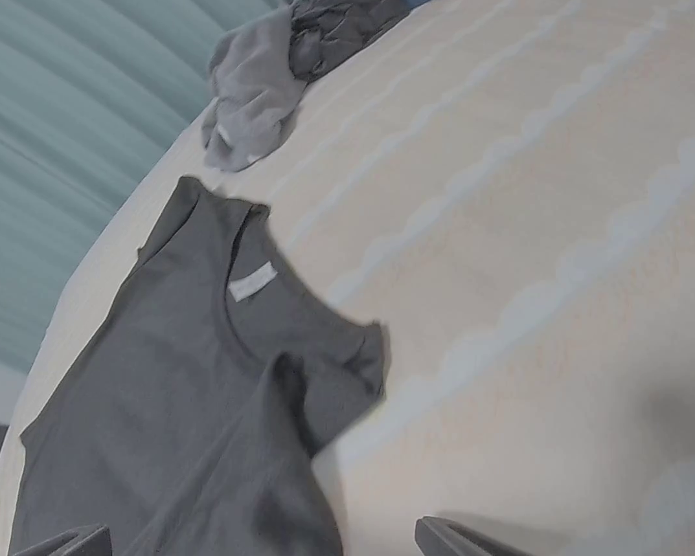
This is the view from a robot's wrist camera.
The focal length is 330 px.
nearer item, the spot at x=411, y=268 vs the spot at x=108, y=230 ... The spot at x=411, y=268
the spot at x=150, y=160 camera depth ... 139.1 centimeters
distance between the spot at x=383, y=526 and the spot at x=150, y=160 ... 170.8 centimeters
nearer the camera, the spot at x=523, y=195 or the spot at x=45, y=437 ... The spot at x=523, y=195
the spot at x=84, y=81 depth ... 109.7 centimeters
the spot at x=383, y=526 range from camera ... 9.8 centimeters
measured distance the spot at x=411, y=268 to the spot at x=523, y=195 ... 6.2 centimeters
distance the spot at x=84, y=81 to the spot at x=45, y=437 ... 150.2 centimeters
